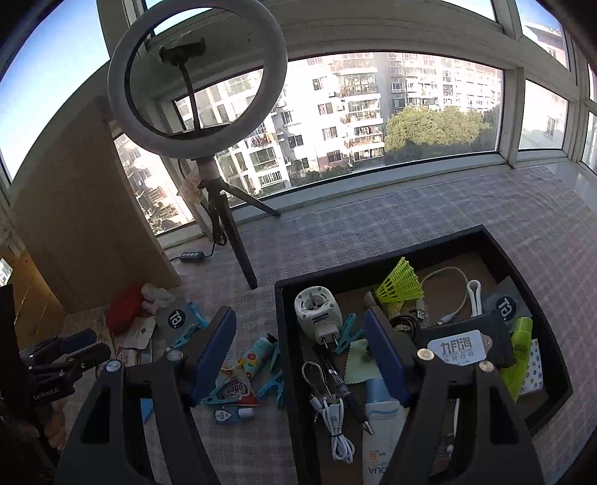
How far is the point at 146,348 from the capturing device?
1.047 ft

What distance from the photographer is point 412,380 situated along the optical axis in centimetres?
6.4

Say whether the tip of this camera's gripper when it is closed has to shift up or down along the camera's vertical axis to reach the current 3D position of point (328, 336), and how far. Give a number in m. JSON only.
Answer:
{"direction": "down", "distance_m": 0.069}

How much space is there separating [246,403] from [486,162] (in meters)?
0.800

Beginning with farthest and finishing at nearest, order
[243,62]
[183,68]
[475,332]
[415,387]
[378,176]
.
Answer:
[378,176] > [243,62] > [183,68] > [475,332] > [415,387]

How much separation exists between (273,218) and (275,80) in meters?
0.311

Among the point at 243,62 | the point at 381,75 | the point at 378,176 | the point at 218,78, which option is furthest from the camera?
the point at 378,176

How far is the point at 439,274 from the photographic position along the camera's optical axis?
0.309 metres

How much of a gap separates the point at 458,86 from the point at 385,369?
640 mm

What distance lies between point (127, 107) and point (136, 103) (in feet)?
0.265

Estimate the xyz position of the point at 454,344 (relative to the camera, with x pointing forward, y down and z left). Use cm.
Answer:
(19.7, 10.7, -17.3)

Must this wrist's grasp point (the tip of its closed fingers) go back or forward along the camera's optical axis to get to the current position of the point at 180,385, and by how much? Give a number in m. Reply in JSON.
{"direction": "back", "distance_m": 0.069}

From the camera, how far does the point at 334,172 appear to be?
50.8cm

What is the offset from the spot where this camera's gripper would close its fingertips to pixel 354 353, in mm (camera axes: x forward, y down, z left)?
(128, 93, -67)

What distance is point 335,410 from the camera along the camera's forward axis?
19.2 centimetres

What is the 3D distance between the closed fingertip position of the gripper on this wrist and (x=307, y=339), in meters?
0.183

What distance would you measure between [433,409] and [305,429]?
20.4 centimetres

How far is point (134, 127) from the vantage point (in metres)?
0.231

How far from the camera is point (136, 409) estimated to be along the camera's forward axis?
0.168ft

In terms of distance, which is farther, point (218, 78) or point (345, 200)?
point (345, 200)

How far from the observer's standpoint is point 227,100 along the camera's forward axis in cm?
35.2

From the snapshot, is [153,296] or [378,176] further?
[378,176]

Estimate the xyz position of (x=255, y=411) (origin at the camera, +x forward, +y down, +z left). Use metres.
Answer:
(0.238, 0.209, 0.056)

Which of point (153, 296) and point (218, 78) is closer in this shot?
point (218, 78)

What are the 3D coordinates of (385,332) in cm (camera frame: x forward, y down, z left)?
(9.1, 3.7, -3.8)

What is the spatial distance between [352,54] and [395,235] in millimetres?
365

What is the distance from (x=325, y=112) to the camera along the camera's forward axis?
0.408m
